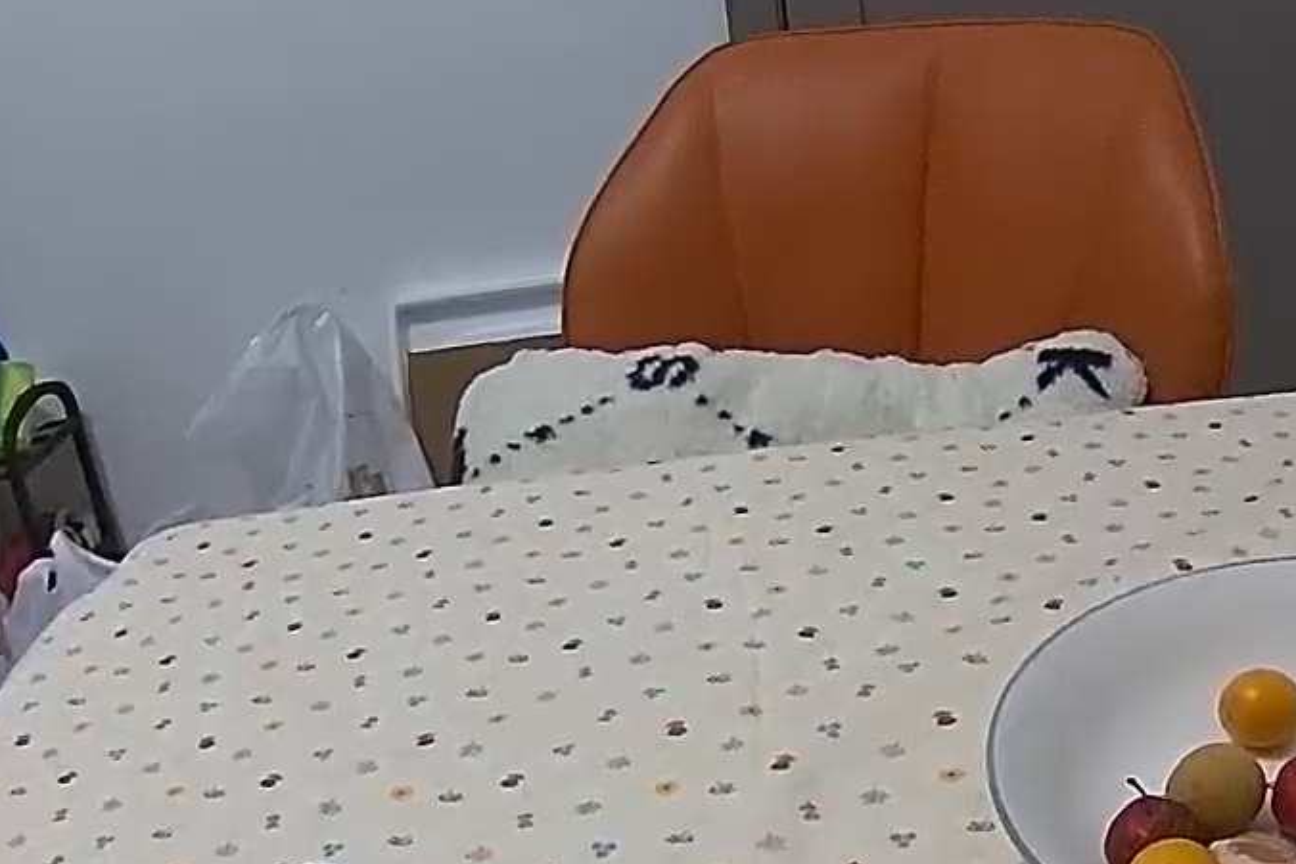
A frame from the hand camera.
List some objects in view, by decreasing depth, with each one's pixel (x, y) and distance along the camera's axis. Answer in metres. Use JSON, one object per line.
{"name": "orange leather chair", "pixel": [932, 192], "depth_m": 0.981}
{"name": "brown kiwi", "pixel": [1220, 784], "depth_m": 0.368}

